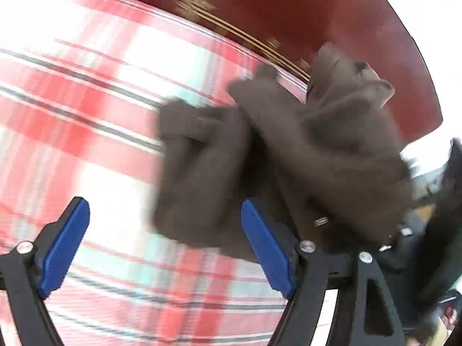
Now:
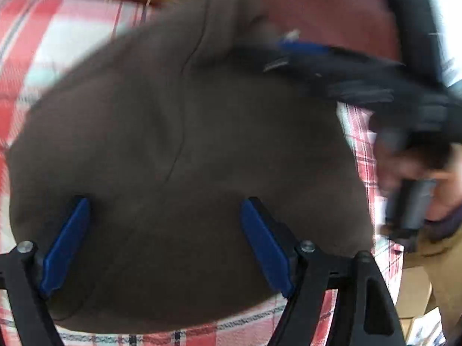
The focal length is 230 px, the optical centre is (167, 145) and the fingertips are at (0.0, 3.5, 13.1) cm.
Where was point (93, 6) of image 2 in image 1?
[177, 24]
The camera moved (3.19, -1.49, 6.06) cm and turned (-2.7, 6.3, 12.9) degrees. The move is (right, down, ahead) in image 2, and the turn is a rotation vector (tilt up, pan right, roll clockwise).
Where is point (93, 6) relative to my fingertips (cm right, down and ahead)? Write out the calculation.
In image 1: (177, 24)
Lens distortion: too large to triangulate
Depth ≈ 25.2 cm
Right of the camera ≈ -9.7 cm
Down from the camera ≈ -18.4 cm
Offset = (right, down, depth) - fingertips = (-9.7, -18.4, 25.2) - (0.0, 3.5, 13.1) = (-9.7, -21.9, 12.1) cm
Between the fingers? no
